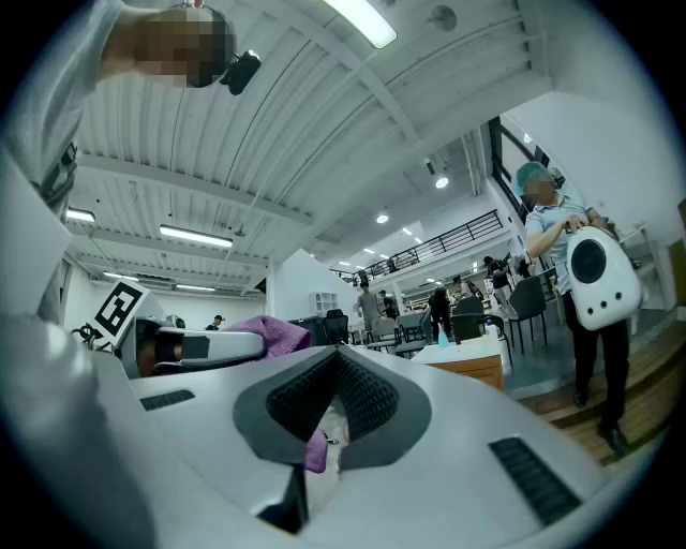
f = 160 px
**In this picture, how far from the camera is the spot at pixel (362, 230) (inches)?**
roughly 236.6 in

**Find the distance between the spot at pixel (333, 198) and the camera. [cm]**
roughly 227.2 cm

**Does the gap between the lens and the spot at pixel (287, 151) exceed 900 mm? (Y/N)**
Y

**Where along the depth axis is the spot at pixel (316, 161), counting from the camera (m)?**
roughly 1.748 m

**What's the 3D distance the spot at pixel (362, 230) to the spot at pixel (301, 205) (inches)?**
roughly 154.3 in

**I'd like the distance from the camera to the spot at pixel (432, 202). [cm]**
roughly 556.3 cm

